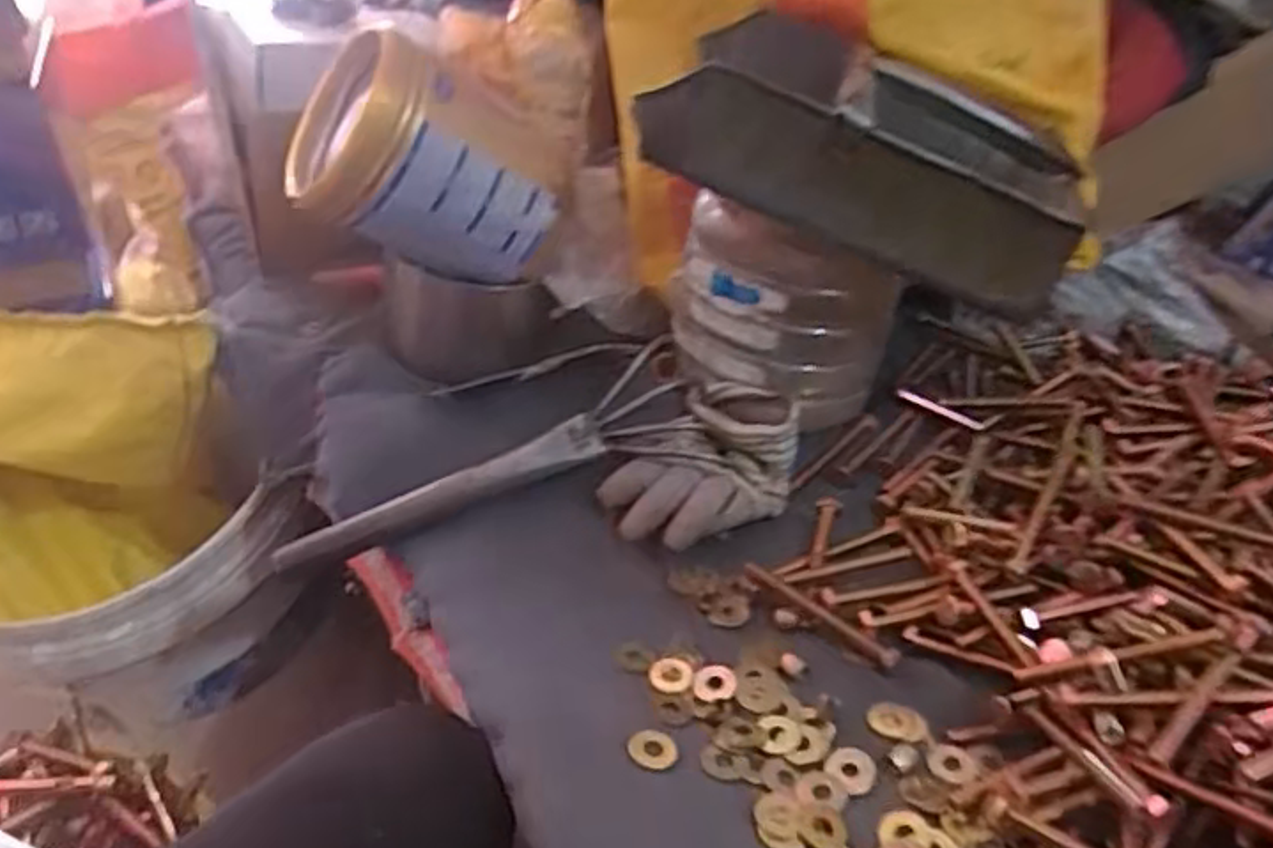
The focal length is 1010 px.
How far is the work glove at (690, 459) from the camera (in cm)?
68.3
